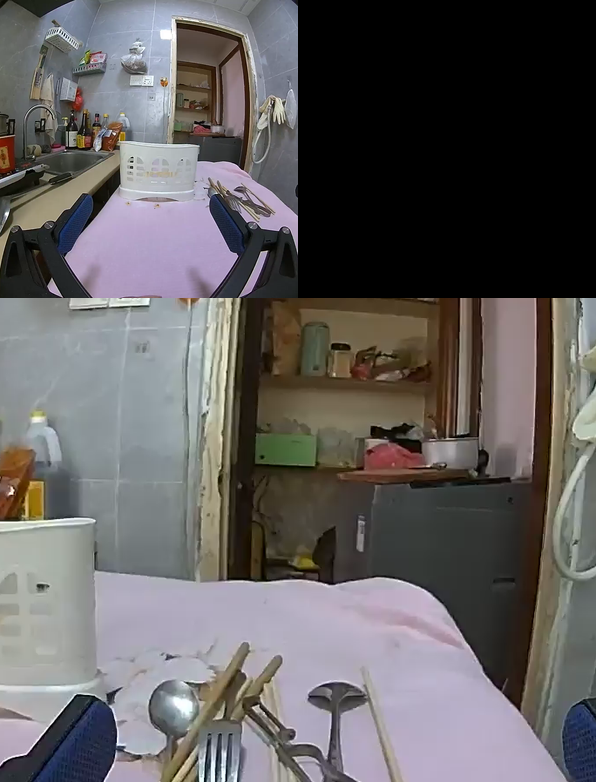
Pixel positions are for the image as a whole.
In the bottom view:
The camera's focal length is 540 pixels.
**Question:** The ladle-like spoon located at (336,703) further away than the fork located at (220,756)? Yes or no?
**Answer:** Yes

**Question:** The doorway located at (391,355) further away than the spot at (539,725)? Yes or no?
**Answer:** Yes

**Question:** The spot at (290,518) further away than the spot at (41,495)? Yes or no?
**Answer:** Yes

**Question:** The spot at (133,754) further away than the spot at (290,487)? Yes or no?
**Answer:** No

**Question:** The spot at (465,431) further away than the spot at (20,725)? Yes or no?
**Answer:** Yes

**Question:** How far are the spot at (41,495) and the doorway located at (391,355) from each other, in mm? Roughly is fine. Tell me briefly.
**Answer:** I'd say 1776 millimeters.

